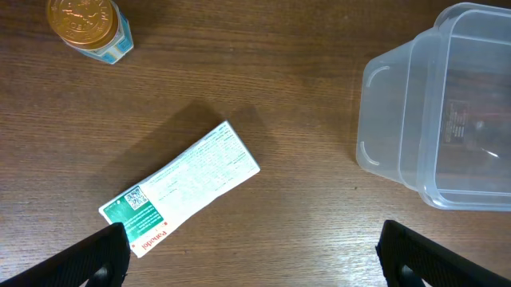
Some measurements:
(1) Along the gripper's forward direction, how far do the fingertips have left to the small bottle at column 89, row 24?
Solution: around 10.9 centimetres
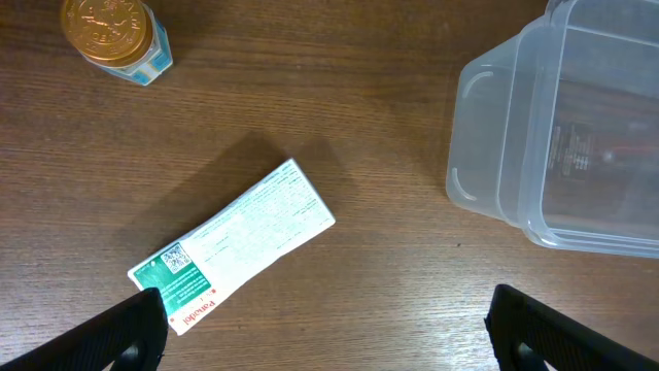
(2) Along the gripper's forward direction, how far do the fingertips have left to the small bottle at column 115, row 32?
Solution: around 11.0 centimetres
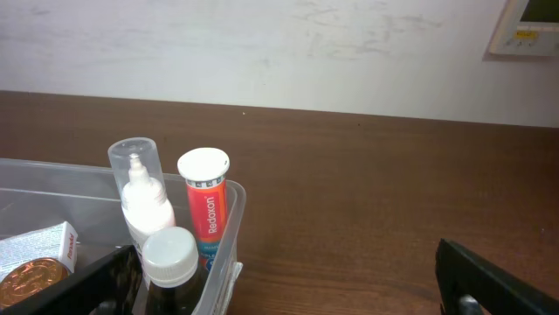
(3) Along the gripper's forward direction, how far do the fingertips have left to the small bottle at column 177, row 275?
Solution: around 4.3 centimetres
